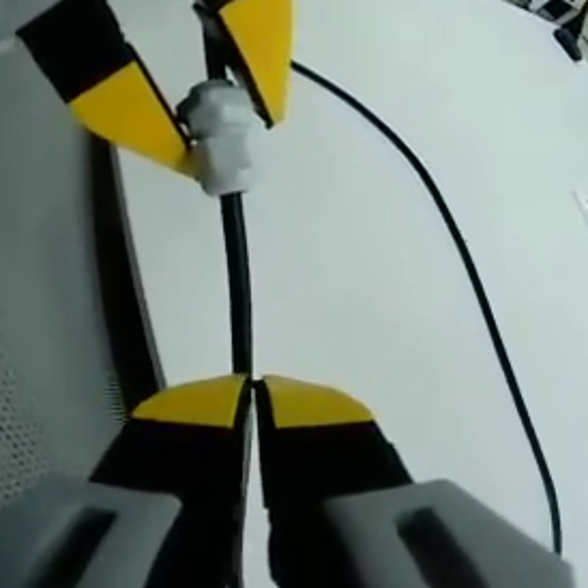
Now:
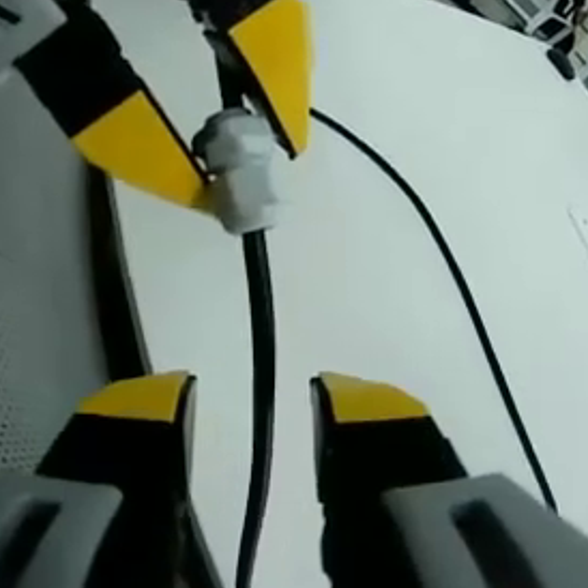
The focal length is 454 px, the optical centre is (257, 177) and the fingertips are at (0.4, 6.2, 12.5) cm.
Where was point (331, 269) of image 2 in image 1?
[330, 234]
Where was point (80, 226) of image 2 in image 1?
[82, 194]
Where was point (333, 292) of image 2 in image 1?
[331, 258]
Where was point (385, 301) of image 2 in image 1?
[385, 267]
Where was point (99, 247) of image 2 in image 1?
[101, 215]
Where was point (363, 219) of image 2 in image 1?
[365, 186]
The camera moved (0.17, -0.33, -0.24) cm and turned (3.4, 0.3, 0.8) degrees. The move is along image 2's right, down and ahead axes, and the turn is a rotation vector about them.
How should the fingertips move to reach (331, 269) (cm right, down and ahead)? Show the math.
Same point in image 1: (330, 234)
Lens distortion: small
Without the rotation = (330, 234) rotated by (-3.4, -0.3, -0.8) degrees = (329, 261)
Parallax in y = 261 - 269 = -8 px, too small to triangulate
Depth ≈ 32.3 cm
Right of the camera ≈ 5.4 cm
Down from the camera ≈ 6.7 cm
From the fingertips = (right, down, depth) - fingertips = (5.4, 6.7, 32.3) - (0.4, 6.2, 12.5) = (5.0, 0.5, 19.8) cm
Between the fingers? no
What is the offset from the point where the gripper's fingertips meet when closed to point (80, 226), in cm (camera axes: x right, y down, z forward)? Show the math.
Same point in image 1: (82, 194)
Lens distortion: small
Without the rotation = (82, 194) rotated by (-3.4, -0.3, -0.8) degrees = (79, 224)
Parallax in y = 224 - 226 = -2 px, too small to triangulate
Depth ≈ 27.2 cm
Right of the camera ≈ -11.3 cm
Down from the camera ≈ 3.1 cm
From the fingertips = (right, down, depth) - fingertips = (-11.3, 3.1, 27.2) - (0.4, 6.2, 12.5) = (-11.7, -3.1, 14.7) cm
Between the fingers? no
